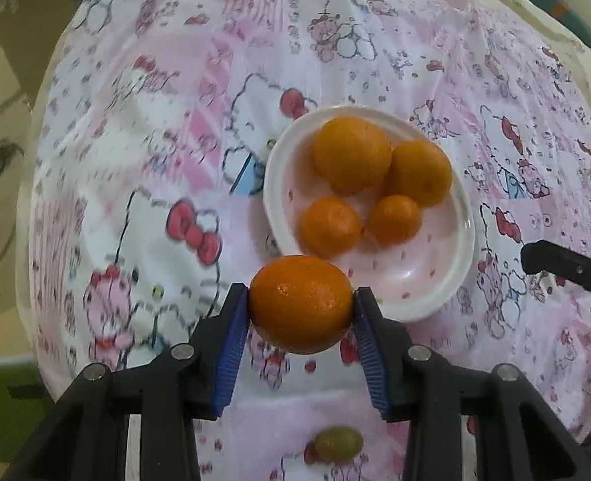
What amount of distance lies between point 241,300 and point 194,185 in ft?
0.411

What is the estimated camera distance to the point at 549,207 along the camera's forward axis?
315 millimetres

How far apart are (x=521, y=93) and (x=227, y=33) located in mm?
489

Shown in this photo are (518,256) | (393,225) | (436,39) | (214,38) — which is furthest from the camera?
(436,39)

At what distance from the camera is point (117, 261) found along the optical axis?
7.08 inches

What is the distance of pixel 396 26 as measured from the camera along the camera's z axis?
364mm

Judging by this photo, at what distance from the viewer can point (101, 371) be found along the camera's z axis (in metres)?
0.067

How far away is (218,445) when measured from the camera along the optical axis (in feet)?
0.544

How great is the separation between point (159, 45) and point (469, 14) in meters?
0.529

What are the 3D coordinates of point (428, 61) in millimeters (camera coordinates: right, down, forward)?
(187, -247, 349)

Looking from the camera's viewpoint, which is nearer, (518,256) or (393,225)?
(393,225)

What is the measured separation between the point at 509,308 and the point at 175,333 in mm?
306

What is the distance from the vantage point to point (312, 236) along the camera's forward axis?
22.0 centimetres

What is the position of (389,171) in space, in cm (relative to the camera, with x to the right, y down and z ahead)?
(8.0, -5.7, 24.7)

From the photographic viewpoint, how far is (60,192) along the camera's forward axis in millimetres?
209

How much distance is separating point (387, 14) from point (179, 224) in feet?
1.428

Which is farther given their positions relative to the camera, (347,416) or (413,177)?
(413,177)

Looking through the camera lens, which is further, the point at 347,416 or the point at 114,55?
the point at 114,55

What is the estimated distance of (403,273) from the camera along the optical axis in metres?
0.254

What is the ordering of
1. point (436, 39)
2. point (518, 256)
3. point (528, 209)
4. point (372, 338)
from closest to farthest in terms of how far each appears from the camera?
point (372, 338) < point (518, 256) < point (528, 209) < point (436, 39)

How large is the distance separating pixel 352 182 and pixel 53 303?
10.40 inches

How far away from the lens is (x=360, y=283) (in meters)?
0.240

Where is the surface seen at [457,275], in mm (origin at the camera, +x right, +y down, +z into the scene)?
(141, 32, 241)
